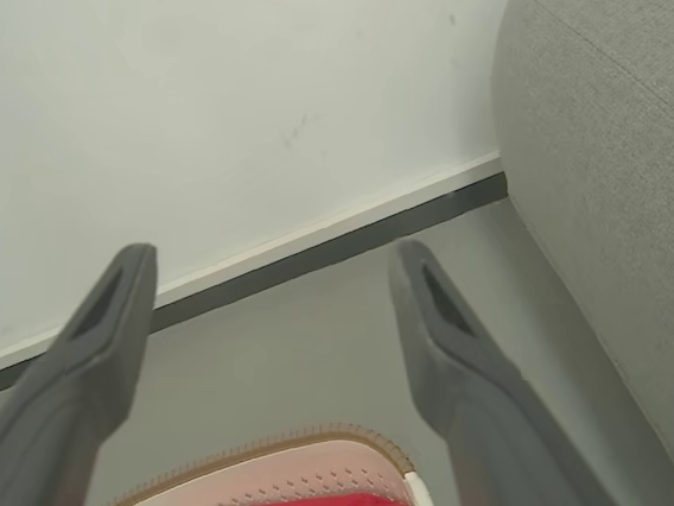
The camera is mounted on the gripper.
**Question:** From the surface at (177, 207), how far is the surface at (303, 206)?
[1] 3.2 inches [2] 1.7 inches [3] 6.0 inches
**Answer:** 3

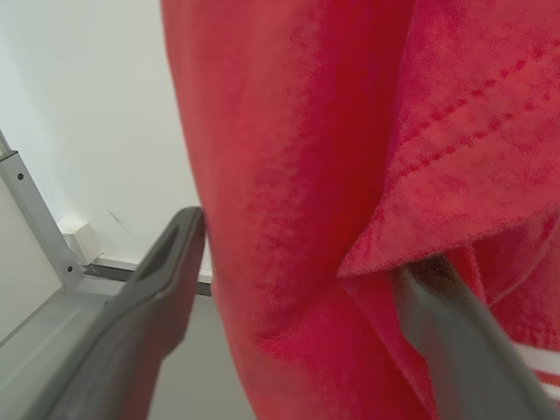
**Question:** From the surface at (3, 47), how far is the surface at (211, 402)?
[1] 28.9 inches [2] 47.0 inches
**Answer:** 1

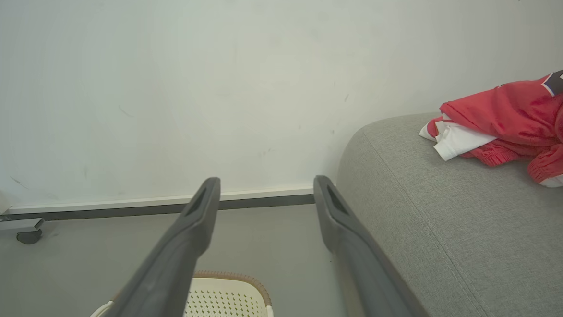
**Question:** From the surface at (193, 128), how far is the surface at (126, 144)?
[1] 11.8 inches [2] 5.6 inches [3] 8.1 inches
**Answer:** 3

